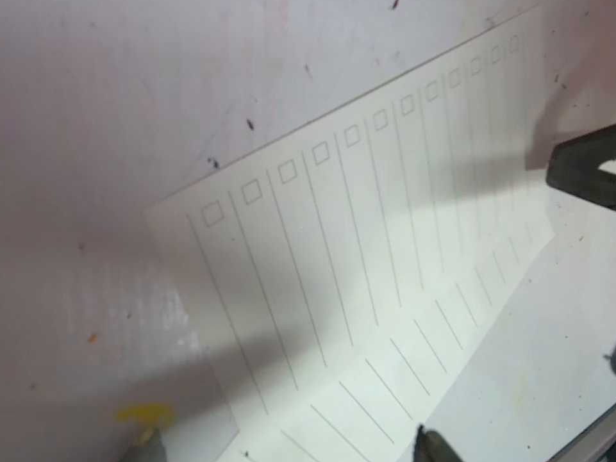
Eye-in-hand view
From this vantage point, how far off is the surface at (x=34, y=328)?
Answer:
7.4 centimeters.
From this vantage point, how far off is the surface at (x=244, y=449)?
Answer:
11.2 centimeters.
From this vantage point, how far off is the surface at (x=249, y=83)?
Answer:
8.5 centimeters.
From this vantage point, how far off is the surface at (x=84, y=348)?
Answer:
8.0 centimeters.
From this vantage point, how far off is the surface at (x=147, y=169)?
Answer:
7.8 centimeters.
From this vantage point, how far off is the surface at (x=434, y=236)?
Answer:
13.4 centimeters.
